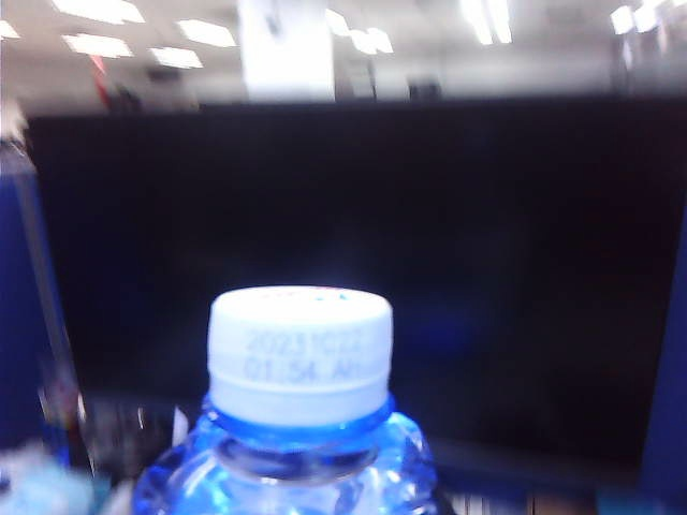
The scene depth at the spot at (656, 46) is 264.0 centimeters.
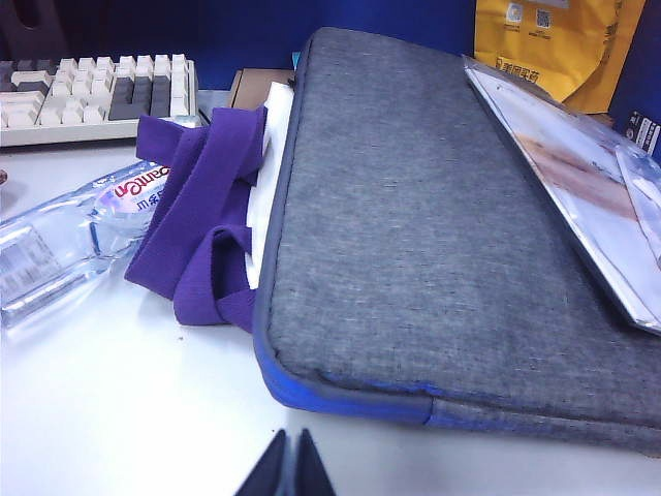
The scene depth at the grey laptop sleeve seen at (434, 238) is 26.2 centimeters.
